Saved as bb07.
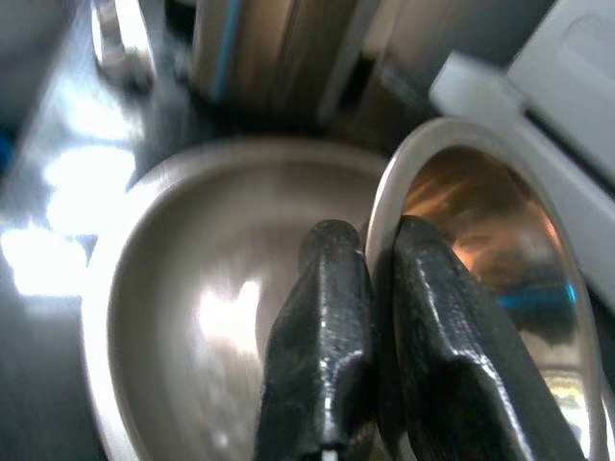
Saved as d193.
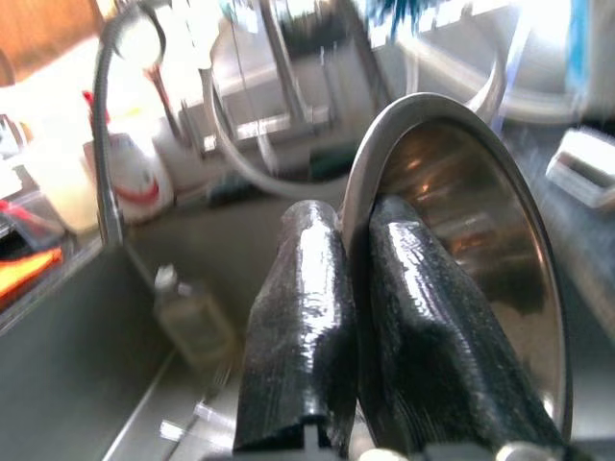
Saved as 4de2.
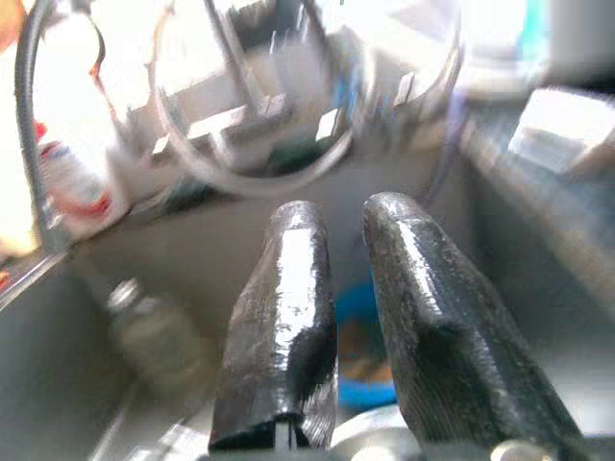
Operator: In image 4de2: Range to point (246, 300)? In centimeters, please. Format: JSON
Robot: {"value_cm": 6.5}
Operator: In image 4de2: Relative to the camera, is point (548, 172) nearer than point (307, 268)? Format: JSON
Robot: {"value": false}
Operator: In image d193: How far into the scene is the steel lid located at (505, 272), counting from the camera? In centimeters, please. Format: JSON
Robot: {"value_cm": 17.0}
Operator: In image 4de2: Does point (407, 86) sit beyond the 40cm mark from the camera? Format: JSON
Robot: {"value": false}
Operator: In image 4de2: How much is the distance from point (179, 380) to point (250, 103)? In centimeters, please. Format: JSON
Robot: {"value_cm": 36.8}
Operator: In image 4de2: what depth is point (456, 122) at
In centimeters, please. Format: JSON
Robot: {"value_cm": 36.0}
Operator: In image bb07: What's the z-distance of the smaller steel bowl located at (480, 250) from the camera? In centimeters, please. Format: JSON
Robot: {"value_cm": 15.6}
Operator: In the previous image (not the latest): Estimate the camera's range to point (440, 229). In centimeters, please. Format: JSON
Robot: {"value_cm": 16.2}
